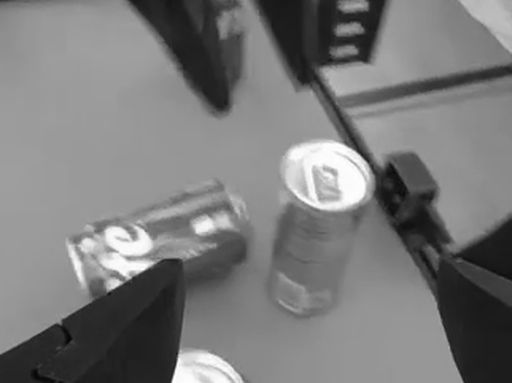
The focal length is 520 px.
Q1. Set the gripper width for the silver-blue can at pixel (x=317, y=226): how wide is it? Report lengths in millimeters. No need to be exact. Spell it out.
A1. forty-nine millimetres

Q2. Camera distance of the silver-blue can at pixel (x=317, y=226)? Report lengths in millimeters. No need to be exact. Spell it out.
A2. three hundred six millimetres

